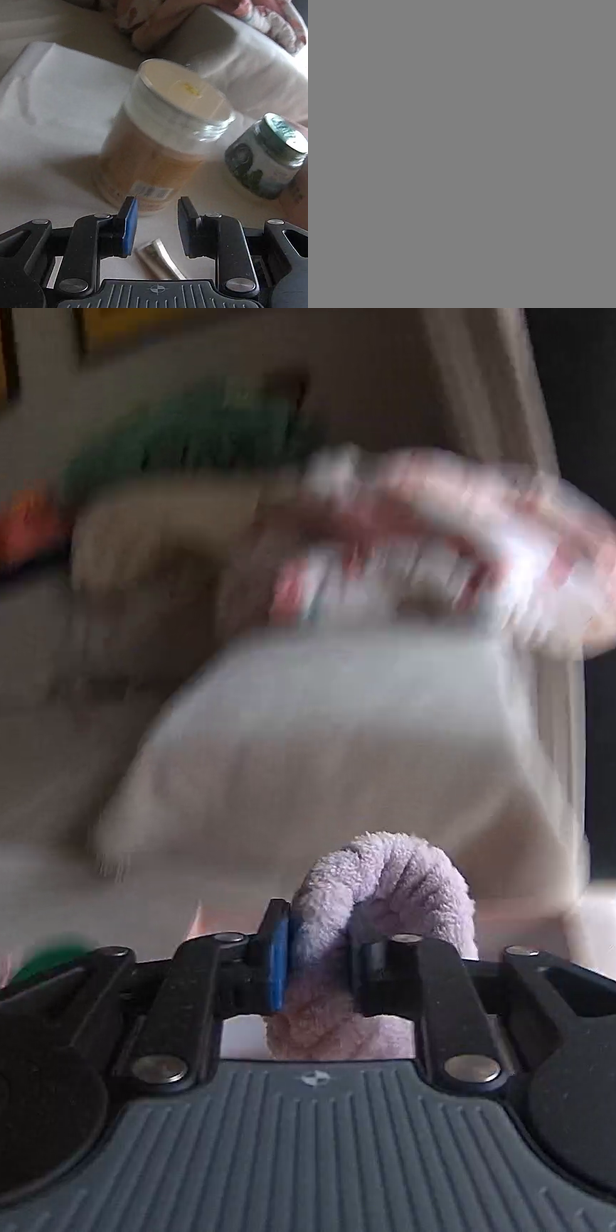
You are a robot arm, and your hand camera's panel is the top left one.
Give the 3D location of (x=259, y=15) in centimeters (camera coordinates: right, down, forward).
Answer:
(23.0, -29.5, 52.9)

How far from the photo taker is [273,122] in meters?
0.29

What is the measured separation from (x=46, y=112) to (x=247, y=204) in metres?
0.23

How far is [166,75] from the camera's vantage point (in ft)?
0.62

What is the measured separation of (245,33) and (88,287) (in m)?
0.45

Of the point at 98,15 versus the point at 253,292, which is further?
the point at 98,15

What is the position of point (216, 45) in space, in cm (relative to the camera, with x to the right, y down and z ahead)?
(9.6, -16.5, 40.5)

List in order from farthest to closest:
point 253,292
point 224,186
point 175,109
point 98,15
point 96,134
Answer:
point 98,15, point 224,186, point 96,134, point 175,109, point 253,292

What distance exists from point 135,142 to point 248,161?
15.3 cm

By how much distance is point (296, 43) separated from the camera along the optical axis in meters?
0.56

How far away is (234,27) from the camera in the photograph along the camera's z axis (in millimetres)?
418

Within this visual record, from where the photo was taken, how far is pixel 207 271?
212 mm

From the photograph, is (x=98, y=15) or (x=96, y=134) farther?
(x=98, y=15)

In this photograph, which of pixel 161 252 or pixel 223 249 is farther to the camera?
pixel 161 252

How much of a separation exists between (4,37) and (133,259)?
1.551 feet

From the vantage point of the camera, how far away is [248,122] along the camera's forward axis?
18.24 inches

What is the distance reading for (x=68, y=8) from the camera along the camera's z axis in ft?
2.29

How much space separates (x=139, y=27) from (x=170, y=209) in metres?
0.57

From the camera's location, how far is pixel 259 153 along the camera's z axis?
28.1 centimetres

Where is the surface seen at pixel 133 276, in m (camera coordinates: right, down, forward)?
(-0.014, 0.084, 0.182)

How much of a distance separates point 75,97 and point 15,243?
242mm

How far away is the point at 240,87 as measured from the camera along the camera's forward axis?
43.5cm

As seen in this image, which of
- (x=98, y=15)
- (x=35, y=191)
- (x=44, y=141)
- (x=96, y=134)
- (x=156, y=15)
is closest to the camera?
(x=35, y=191)
